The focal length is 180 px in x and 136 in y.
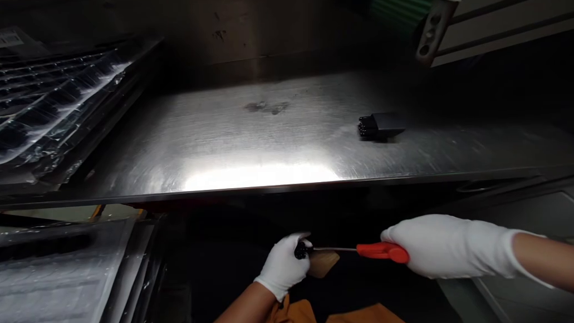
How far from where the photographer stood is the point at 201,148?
29.1 cm

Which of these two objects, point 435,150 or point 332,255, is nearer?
point 435,150

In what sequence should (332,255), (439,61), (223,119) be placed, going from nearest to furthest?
1. (439,61)
2. (223,119)
3. (332,255)

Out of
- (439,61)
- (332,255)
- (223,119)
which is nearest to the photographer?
(439,61)

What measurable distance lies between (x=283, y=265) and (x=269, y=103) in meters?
0.411

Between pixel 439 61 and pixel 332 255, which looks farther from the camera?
pixel 332 255

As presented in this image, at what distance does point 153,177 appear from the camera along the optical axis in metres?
0.255

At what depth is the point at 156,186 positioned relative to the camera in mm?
245

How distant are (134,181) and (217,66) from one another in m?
0.463

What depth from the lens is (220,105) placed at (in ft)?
1.243

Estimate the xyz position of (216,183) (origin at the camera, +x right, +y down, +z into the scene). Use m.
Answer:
(-0.102, 0.041, 0.244)

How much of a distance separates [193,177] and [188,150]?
76 mm

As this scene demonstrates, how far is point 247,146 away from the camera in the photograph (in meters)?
0.290

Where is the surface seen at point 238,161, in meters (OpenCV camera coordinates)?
(-0.076, 0.000, 0.269)

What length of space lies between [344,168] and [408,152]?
3.80 inches

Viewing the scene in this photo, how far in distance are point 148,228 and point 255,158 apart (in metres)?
0.458

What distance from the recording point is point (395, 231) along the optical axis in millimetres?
258

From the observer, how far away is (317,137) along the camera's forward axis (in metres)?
0.295

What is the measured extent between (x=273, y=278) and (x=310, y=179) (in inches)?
9.60

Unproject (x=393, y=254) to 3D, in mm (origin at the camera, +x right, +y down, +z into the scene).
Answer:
(128, 149, 236)

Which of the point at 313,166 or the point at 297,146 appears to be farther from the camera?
the point at 297,146

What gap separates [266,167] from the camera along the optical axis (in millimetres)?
259

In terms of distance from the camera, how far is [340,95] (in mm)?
373
